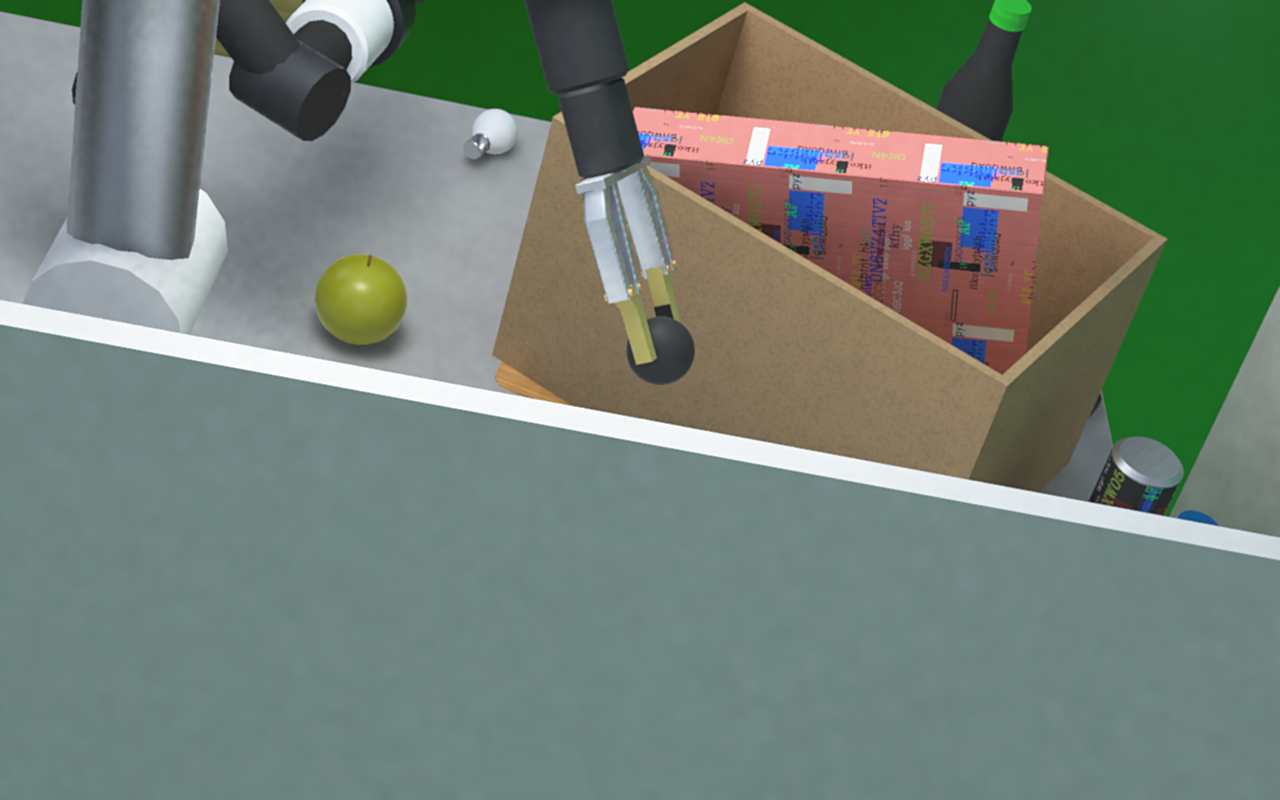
<question>What distance is the ball at (668, 352) from the camera at? [meters]</question>
<answer>About 1.66 m.</answer>
<question>In three-dimensional space, how far apart are the ball at (668, 352) and the bulb at (491, 134)? [meters]</question>
<answer>About 0.61 m.</answer>
<question>I need to know: is point (958, 476) nearer the camera than point (986, 103) is?</question>
<answer>Yes.</answer>
<question>If I'm looking through this camera, how far away is the bulb at (491, 134)? [meters]</question>
<answer>About 2.23 m.</answer>
<question>Would you say point (955, 216) is behind point (508, 146), depth-wise, from the camera's view?</question>
<answer>No.</answer>
<question>From the camera's point of view, is point (826, 615) more than 0.9 m away?</question>
<answer>Yes.</answer>
<question>depth check: point (517, 205) vs point (1214, 277), which is farther</question>
<answer>Point (1214, 277).</answer>
<question>Q: distance between point (986, 103) and point (1214, 277)? [meters]</question>
<answer>About 1.59 m.</answer>
